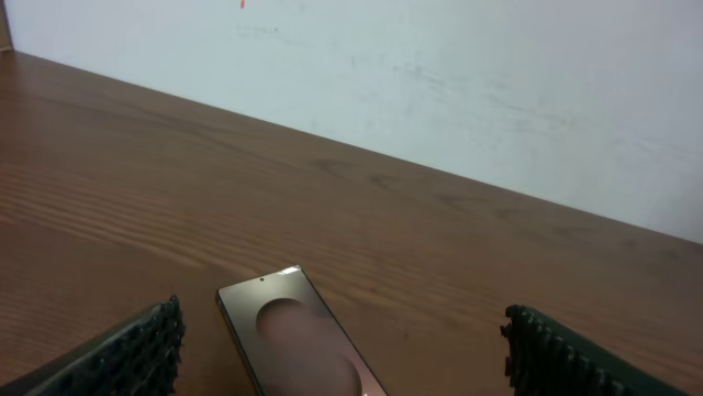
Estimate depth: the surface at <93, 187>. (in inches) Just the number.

13.9

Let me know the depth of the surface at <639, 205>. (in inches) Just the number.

26.2

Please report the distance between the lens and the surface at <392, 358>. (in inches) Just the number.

11.3

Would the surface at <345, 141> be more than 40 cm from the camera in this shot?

yep

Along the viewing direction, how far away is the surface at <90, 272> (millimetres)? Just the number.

273

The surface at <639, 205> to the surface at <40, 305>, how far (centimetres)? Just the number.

86.6

